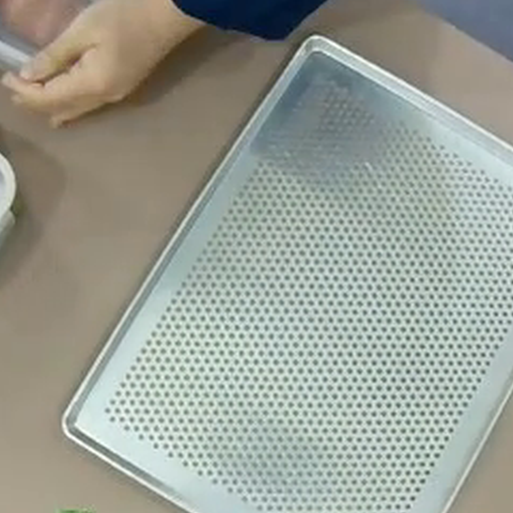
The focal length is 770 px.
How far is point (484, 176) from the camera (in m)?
0.665
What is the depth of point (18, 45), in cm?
62.7
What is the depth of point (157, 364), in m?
0.621
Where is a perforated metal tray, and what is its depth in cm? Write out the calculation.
Position in the image: (306, 372)
Edges: (180, 227), (496, 416)
Span in pixels = sqrt((496 - 180)^2 + (416 - 227)^2) = 368 px
Real span: about 30.8 cm
Distance from the camera = focal length * real span / span in pixels = 770 * 30.8 / 368 = 64.4 cm
